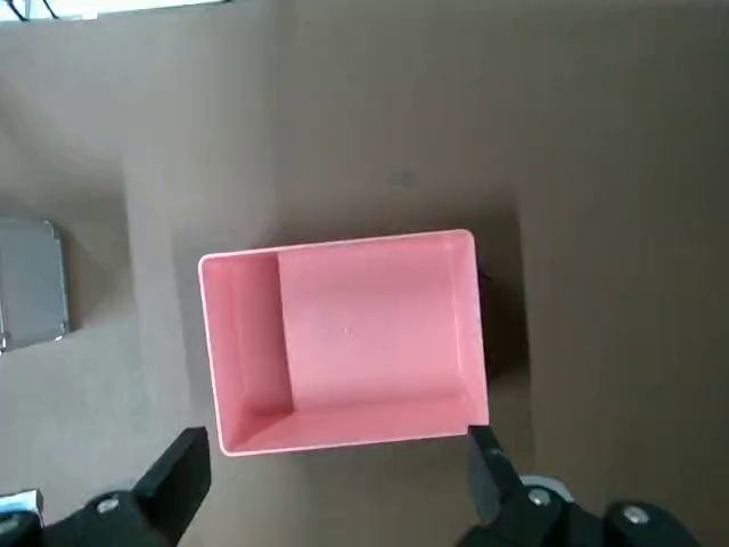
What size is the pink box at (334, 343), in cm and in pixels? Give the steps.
Physical size ≈ 32.0 cm
Opposite edges: (209, 356), (479, 330)
Size in the image = √((479 − 209)² + (356 − 330)²) = 271 px
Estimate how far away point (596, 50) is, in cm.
58.4
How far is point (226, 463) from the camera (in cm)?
61.8
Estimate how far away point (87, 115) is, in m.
0.598
